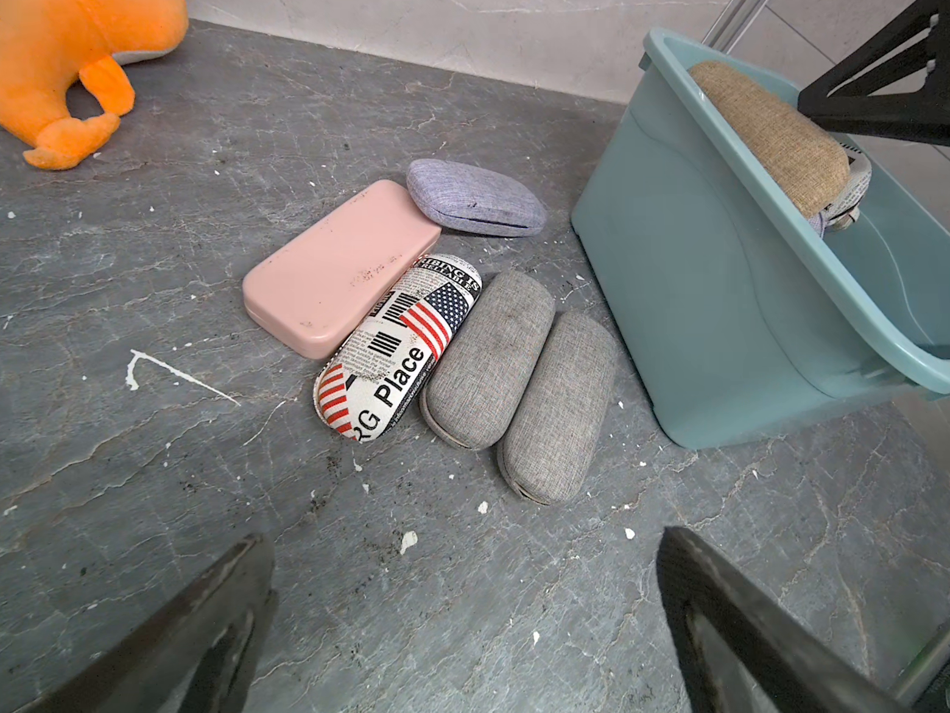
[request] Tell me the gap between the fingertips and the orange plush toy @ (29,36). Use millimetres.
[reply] 430 mm
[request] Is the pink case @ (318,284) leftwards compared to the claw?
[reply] yes
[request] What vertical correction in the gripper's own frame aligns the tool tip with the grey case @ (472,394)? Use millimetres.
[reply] 67 mm down
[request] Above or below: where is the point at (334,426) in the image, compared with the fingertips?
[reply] above
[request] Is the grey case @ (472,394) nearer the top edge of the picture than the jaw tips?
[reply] yes
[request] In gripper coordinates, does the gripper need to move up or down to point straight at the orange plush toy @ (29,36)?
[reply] up
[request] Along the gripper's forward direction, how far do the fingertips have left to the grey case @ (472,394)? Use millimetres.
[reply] 159 mm
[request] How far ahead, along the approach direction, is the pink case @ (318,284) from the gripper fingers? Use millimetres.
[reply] 198 mm
